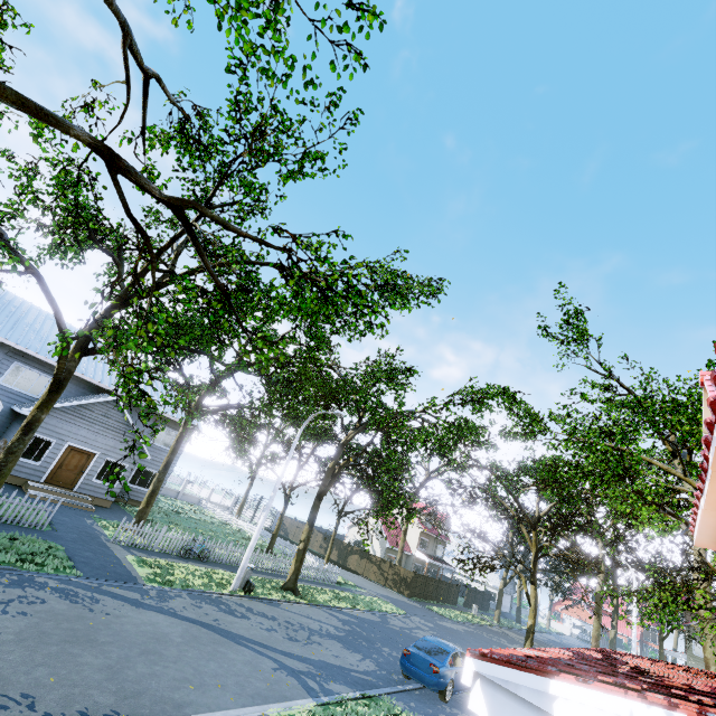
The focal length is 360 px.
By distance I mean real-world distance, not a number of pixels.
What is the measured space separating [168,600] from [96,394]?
53.8ft

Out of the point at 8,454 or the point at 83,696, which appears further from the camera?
the point at 8,454

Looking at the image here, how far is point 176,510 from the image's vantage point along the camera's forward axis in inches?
1163

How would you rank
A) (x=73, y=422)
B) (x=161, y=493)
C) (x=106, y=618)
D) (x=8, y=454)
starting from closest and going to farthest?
(x=106, y=618)
(x=8, y=454)
(x=73, y=422)
(x=161, y=493)

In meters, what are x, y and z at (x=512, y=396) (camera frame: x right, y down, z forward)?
(7.80, 1.94, 18.03)

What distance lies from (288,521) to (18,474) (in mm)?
33166

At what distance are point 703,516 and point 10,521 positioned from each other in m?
20.3

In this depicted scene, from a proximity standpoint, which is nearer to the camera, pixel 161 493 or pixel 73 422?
pixel 73 422

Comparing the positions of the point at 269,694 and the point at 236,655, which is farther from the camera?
the point at 236,655

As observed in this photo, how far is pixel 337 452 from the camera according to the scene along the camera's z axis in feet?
70.4

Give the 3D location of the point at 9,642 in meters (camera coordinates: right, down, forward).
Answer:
(-6.84, 5.59, 7.03)

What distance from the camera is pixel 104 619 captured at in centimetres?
925

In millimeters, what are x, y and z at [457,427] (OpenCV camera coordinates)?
(4814, 3400, 17406)

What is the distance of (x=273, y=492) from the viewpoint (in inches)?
674

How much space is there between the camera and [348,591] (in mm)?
25312

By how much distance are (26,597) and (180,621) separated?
399cm

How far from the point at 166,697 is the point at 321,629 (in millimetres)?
9392

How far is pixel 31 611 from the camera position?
27.5 ft

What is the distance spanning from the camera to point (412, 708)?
10.8m

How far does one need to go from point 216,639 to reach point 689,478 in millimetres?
17998

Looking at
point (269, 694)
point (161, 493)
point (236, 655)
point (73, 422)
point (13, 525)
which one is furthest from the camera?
point (161, 493)

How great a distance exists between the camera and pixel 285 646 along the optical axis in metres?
11.9

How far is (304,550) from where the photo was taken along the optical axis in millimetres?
19547
